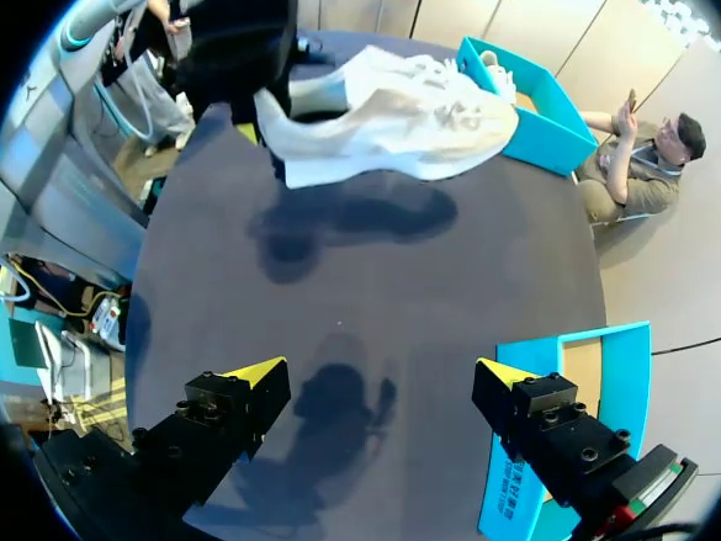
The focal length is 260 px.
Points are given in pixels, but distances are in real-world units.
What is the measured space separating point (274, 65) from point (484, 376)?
0.638 ft

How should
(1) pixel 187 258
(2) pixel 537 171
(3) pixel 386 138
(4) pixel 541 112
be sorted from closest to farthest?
(3) pixel 386 138 → (1) pixel 187 258 → (2) pixel 537 171 → (4) pixel 541 112

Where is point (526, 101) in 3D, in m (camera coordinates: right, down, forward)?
(0.521, -0.549, 0.575)

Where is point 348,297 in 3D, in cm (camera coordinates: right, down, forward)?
(-1.8, 3.9, 36.9)

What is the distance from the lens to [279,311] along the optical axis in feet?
1.169

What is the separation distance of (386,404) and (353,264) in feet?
0.686

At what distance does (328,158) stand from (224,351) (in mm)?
299

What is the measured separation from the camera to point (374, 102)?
0.591 ft

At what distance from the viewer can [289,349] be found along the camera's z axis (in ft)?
1.121

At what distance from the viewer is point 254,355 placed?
0.335 metres

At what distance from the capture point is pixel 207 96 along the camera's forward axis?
10.5 centimetres

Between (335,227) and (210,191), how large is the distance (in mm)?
254

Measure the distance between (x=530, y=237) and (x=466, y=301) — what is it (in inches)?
8.02

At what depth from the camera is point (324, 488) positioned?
11.01 inches

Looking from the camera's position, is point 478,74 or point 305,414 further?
point 478,74

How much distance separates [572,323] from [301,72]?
87.3cm

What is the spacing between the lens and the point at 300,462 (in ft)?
0.956

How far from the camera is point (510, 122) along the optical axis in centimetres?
21.2

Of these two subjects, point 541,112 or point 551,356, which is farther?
point 541,112

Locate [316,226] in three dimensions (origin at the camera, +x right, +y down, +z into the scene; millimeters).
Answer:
(-70, -69, 398)

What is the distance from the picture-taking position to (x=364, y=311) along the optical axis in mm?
364

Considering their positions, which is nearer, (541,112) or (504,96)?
(504,96)

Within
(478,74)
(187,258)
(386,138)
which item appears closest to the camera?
(386,138)
